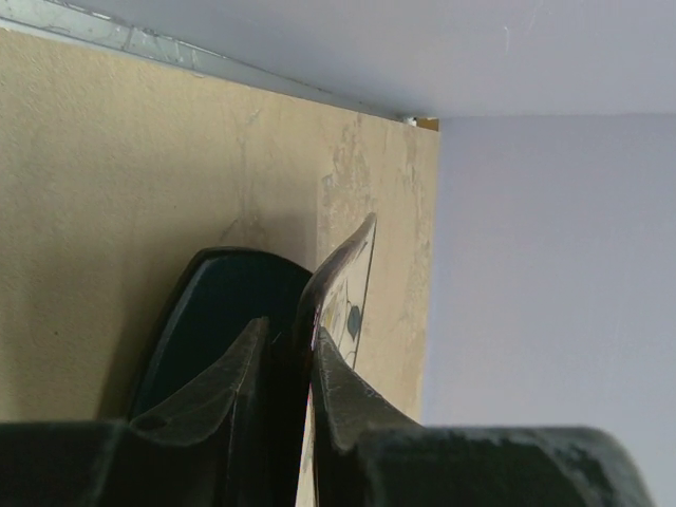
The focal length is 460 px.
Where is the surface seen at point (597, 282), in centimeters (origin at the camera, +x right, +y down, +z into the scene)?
(32.3, 3.6, 58.2)

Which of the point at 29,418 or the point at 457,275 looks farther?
the point at 457,275

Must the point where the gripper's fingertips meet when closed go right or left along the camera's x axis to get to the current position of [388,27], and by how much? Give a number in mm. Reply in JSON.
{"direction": "right", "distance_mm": 42}

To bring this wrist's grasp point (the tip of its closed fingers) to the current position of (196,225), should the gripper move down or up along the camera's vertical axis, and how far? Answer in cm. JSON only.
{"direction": "up", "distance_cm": 3.9}

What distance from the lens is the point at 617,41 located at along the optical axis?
0.278m

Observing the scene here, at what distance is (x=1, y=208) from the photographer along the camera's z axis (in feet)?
0.464

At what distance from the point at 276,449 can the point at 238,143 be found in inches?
7.00

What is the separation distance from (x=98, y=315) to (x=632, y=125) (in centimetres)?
59.6

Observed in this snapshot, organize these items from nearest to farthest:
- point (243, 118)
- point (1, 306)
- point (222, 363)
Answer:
point (222, 363) < point (1, 306) < point (243, 118)

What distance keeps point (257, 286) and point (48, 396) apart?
10.1 centimetres

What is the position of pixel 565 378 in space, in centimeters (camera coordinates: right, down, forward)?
(30.1, 16.6, 61.5)

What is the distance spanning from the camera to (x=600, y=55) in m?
0.309

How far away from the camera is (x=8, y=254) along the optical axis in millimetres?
145

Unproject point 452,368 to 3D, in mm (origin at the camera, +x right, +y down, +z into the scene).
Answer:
(167, 168, 677)

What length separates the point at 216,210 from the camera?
235 mm

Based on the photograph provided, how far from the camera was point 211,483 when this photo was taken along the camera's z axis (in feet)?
0.194

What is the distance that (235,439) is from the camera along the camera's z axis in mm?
75

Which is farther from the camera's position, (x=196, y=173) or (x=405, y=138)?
(x=405, y=138)

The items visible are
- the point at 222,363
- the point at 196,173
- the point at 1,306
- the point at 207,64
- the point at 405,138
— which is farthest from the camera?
the point at 405,138

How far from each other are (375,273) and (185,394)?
0.374 meters

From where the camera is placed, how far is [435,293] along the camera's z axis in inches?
26.38

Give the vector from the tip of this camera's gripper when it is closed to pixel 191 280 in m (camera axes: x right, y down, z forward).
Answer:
(-0.050, -0.013, 0.052)

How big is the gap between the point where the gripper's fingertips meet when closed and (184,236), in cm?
9.6

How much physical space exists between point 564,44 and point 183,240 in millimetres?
254

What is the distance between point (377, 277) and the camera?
1.520 feet

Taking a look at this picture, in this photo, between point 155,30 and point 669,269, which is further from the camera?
point 669,269

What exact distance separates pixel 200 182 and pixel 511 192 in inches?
19.26
